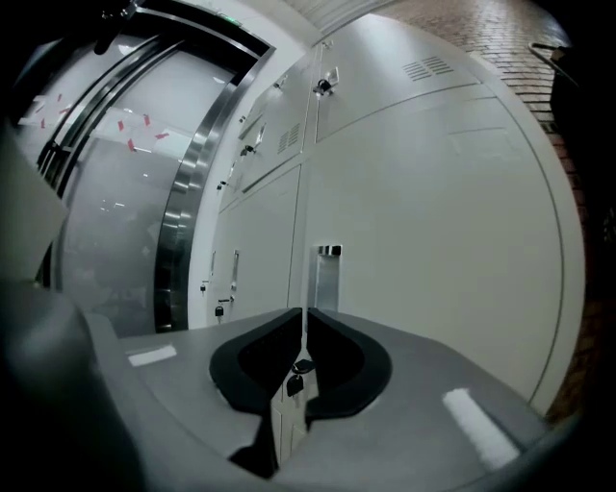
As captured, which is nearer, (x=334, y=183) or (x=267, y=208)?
(x=334, y=183)

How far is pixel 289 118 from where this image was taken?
1.064 feet

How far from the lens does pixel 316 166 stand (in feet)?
0.721

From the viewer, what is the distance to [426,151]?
0.112m

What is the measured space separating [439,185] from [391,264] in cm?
9.1

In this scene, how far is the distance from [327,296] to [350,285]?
1.34 inches

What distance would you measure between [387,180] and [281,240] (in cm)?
18.3

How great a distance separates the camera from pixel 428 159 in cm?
11.1

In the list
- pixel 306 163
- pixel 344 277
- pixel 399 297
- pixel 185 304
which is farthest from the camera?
pixel 185 304

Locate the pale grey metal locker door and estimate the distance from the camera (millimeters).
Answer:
(434, 222), 107 millimeters

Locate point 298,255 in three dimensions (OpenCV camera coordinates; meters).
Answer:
(-0.014, 0.019, 0.215)

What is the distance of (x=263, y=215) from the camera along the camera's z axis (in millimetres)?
307

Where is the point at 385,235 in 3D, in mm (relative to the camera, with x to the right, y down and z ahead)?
(78, -7, 137)

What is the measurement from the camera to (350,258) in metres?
0.160

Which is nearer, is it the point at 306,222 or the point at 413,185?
the point at 413,185

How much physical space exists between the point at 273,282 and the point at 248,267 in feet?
0.342

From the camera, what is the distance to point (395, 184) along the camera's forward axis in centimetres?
13.5

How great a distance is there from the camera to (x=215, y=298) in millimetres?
477
